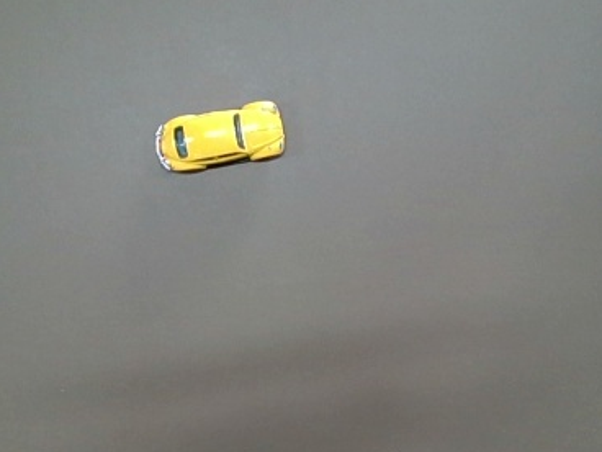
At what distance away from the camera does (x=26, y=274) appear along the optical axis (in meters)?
0.556

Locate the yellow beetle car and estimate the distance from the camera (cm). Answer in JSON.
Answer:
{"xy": [221, 138], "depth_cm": 53.2}

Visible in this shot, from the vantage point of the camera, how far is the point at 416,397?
58.4cm

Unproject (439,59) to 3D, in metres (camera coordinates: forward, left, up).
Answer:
(0.572, -0.119, 0.143)

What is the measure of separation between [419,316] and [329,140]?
0.179m

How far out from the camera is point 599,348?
0.592 meters

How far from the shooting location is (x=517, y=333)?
0.587 m

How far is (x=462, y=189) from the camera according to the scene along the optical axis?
0.578 meters

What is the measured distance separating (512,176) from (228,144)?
0.833 ft

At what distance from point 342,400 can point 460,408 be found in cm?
11.0

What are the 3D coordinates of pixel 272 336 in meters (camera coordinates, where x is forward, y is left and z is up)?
(0.573, 0.027, -0.101)

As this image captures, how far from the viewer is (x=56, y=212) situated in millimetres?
556

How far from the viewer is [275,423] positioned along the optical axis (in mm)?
577

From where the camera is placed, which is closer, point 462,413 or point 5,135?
point 5,135

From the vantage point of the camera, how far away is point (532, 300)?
58.7 centimetres

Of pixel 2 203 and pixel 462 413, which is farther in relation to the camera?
pixel 462 413

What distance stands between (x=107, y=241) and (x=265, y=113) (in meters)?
0.180
